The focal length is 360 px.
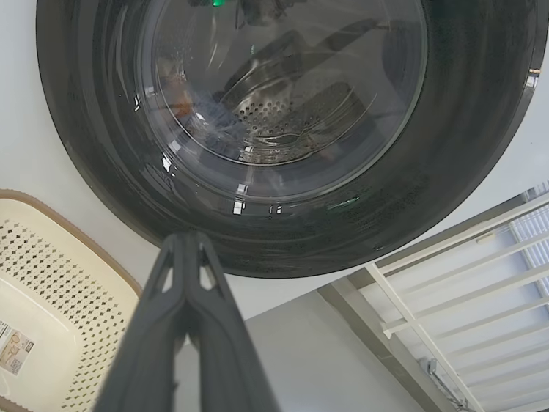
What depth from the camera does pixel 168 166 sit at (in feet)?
1.283

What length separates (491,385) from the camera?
166.5cm

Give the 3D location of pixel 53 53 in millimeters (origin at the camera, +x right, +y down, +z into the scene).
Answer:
(-201, -141, 288)

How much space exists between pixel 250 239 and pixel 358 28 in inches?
9.58

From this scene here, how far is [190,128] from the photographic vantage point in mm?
400

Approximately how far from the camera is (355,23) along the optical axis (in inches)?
13.81

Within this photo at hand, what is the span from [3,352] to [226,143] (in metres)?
0.381

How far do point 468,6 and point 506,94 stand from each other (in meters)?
0.082

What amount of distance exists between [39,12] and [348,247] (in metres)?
0.387

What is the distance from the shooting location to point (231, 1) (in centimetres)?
33.1

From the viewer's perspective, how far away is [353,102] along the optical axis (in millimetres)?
393

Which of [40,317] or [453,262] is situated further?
[453,262]

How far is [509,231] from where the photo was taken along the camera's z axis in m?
1.291

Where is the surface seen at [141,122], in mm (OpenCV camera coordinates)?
(-142, -90, 364)

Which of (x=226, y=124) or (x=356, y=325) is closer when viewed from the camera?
(x=226, y=124)

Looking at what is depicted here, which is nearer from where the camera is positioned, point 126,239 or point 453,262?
point 126,239

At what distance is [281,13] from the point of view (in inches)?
13.52

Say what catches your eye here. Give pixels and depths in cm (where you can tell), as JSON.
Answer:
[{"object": "white railing", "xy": [520, 270], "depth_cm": 137.3}, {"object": "door", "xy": [284, 94]}]
